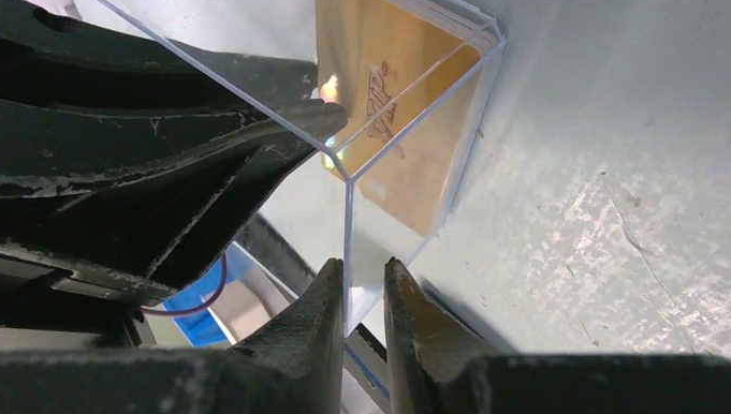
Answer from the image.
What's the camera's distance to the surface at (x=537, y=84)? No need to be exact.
117 mm
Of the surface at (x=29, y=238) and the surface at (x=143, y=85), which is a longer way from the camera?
The surface at (x=143, y=85)
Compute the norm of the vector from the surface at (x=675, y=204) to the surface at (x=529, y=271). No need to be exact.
62 mm
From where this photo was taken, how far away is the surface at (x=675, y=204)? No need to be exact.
106 mm
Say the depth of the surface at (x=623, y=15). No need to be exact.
93 mm
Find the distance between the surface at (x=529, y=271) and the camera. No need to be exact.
162 mm
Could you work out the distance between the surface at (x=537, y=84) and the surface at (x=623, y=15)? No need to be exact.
27 mm
